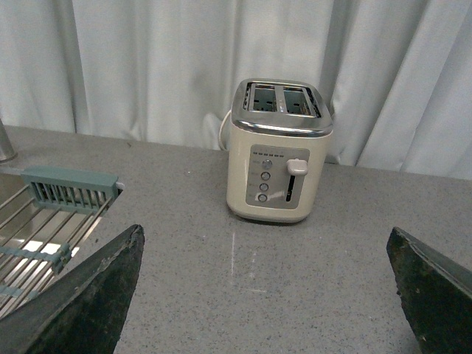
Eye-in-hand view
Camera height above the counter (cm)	33.6
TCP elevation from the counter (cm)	26.5
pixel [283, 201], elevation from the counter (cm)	5.9
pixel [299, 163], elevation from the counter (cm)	13.6
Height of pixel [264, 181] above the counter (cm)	9.4
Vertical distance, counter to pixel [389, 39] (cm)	27.2
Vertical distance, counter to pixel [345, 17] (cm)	30.0
